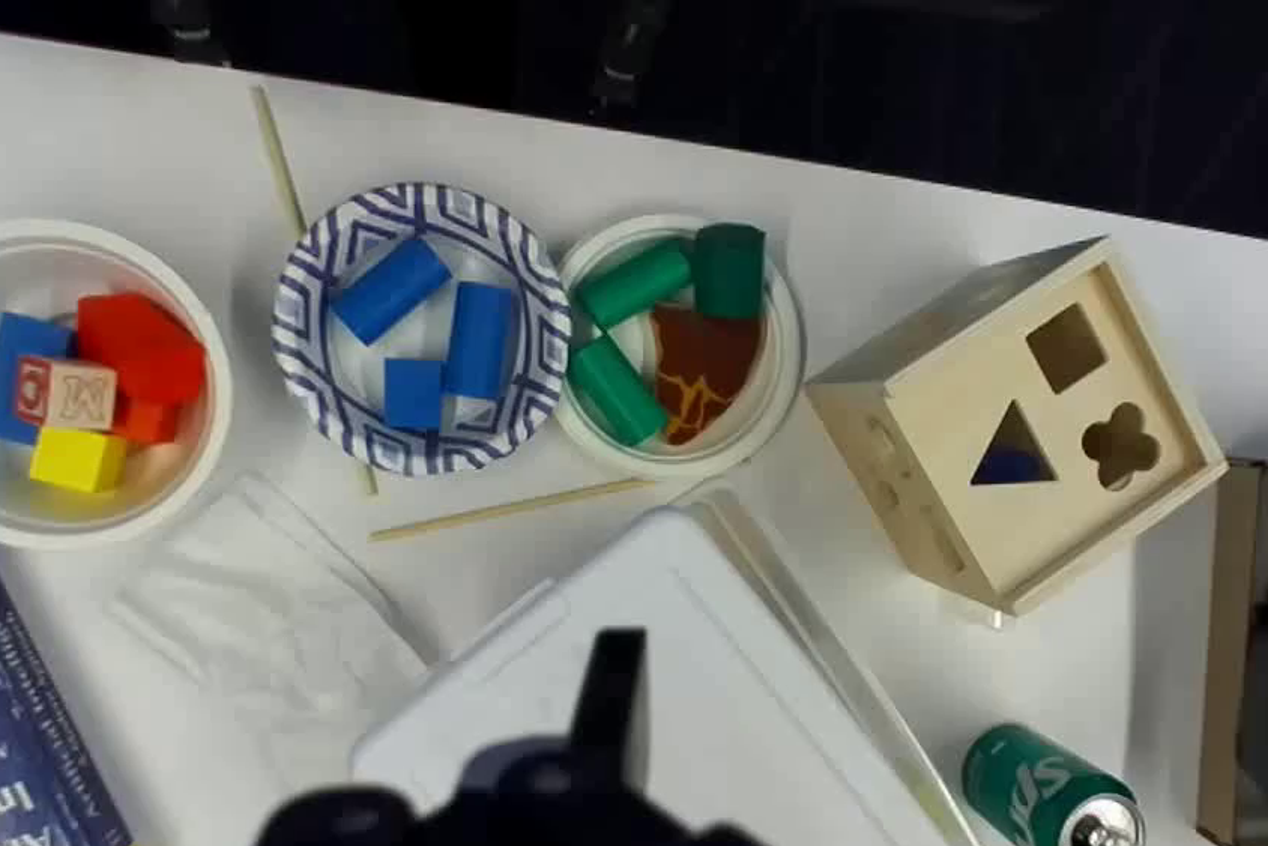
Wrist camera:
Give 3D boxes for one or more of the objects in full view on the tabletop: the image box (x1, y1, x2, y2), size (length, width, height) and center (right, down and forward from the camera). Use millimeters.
- wooden shape sorter box: [808, 237, 1226, 615], [152, 150, 136], [199, 0, 611] mm
- blue patterned paper bowl: [272, 182, 572, 476], [149, 148, 34], [-111, -49, 620] mm

